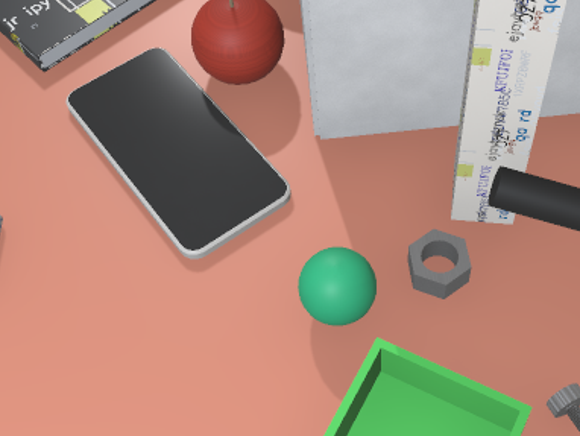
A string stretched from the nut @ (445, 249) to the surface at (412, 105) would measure 97 millimeters.
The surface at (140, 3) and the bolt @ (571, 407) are 404 millimeters apart.
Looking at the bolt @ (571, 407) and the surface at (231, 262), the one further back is the surface at (231, 262).
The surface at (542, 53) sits 396 millimeters from the camera.
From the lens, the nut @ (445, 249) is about 499 millimeters away.
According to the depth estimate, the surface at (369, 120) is 549 millimeters from the camera.
